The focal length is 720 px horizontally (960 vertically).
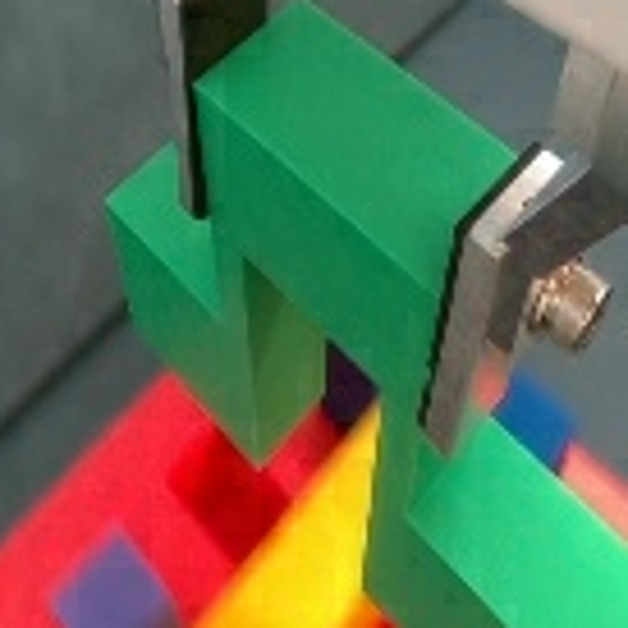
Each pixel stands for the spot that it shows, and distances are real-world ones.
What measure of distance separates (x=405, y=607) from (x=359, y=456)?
0.319 ft

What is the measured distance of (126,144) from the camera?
433mm

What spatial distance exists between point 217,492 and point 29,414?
0.448ft

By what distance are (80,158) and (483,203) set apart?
34.7 cm

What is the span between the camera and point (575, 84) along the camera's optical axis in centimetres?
9.6

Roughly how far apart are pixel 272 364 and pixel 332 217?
73mm

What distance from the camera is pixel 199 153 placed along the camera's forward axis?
16.4cm

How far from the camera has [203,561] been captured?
29.0cm

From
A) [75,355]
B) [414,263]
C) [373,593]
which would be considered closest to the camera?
[414,263]

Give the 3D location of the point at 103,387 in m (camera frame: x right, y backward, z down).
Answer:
(-0.120, -0.404, 0.032)

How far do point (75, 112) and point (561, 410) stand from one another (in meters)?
0.30

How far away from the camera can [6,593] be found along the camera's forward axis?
283 mm

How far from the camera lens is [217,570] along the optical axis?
0.29 metres

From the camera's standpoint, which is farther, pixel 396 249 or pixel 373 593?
pixel 373 593

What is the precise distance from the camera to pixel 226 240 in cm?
17.4

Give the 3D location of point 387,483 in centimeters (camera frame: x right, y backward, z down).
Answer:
(1.7, -16.7, 3.0)

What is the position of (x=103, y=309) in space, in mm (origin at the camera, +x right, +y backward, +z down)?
(-125, -422, -2)

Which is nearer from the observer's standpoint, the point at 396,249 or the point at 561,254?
the point at 561,254

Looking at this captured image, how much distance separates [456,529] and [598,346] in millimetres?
281

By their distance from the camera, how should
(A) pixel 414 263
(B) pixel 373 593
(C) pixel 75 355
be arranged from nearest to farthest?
(A) pixel 414 263, (B) pixel 373 593, (C) pixel 75 355

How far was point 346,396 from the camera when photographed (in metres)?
0.31

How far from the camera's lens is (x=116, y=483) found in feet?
1.02

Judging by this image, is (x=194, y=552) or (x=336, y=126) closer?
(x=336, y=126)
